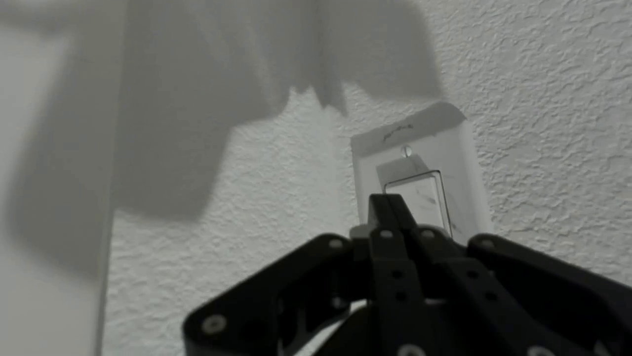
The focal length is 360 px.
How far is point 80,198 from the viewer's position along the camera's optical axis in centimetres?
12.3

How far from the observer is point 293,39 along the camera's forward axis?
24.3 centimetres

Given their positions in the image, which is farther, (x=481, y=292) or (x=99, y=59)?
(x=99, y=59)

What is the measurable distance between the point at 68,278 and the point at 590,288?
0.154 meters

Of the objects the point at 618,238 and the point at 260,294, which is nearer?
the point at 260,294

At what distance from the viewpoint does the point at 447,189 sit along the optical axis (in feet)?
0.615

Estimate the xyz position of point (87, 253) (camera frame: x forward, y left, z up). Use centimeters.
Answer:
(12.2, 7.8, -2.5)

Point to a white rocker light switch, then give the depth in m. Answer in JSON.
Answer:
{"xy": [419, 198], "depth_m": 0.195}

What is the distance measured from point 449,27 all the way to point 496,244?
0.140m

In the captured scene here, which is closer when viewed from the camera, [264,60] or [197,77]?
[197,77]

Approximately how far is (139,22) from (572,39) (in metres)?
0.192

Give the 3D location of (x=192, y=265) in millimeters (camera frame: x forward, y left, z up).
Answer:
(152, 53, -37)

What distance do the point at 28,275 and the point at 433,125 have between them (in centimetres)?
18.6

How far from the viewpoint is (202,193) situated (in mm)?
164

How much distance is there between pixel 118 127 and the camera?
13.9 cm

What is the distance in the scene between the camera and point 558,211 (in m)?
0.156

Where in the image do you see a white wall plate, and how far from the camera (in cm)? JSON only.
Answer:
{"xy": [466, 157], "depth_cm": 18.5}

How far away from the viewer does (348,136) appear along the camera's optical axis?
0.788 ft

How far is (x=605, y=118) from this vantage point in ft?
0.495
